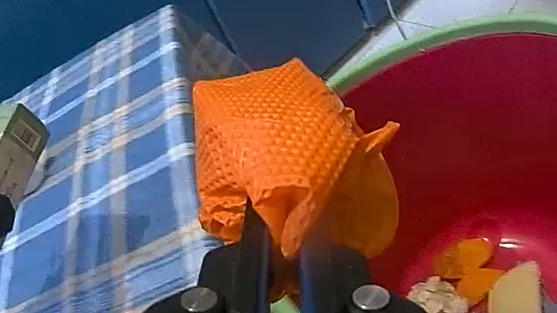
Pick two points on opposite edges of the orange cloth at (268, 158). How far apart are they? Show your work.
Real span ~ 5.5 cm
Opposite edges: (196, 159), (381, 157)
Span in the image = sqrt((381 - 196)**2 + (159 - 157)**2) = 185 px
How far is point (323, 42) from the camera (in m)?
1.159
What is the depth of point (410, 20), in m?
1.272
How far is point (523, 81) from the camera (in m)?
0.296
